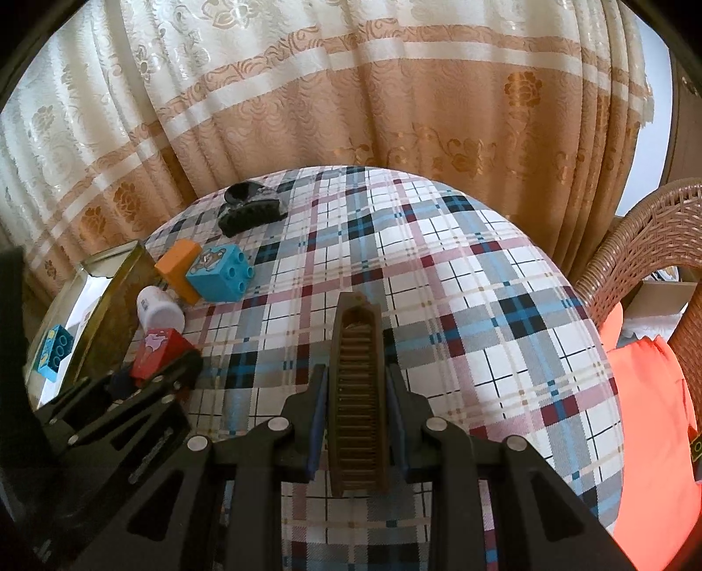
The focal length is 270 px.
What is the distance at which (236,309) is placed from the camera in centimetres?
18.4

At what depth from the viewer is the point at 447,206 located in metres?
0.193

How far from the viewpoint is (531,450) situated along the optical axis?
0.192ft

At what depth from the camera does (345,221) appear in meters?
0.216

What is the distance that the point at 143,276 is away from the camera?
0.214m

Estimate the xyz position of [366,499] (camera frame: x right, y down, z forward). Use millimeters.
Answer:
(5, 83, 92)

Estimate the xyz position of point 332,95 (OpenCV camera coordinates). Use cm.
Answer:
(-2.7, -25.4, 26.0)

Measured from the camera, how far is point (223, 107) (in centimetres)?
26.7

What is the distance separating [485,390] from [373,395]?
0.168 ft

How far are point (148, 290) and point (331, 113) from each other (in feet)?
0.939

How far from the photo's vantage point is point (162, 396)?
10.4cm

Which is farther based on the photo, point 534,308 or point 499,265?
point 499,265

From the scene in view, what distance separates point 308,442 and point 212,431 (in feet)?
0.304

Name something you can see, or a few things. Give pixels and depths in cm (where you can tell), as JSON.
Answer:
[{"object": "block", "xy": [160, 354], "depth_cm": 13.3}, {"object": "brown comb", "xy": [358, 387], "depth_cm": 11.0}, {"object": "wicker chair", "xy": [650, 237]}, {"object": "round table", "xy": [483, 308], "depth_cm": 13.4}]

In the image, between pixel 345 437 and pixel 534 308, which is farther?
pixel 534 308

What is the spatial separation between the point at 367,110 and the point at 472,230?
0.921 ft

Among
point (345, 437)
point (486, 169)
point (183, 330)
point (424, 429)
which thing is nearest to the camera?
point (424, 429)

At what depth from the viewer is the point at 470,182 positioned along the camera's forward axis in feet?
1.442
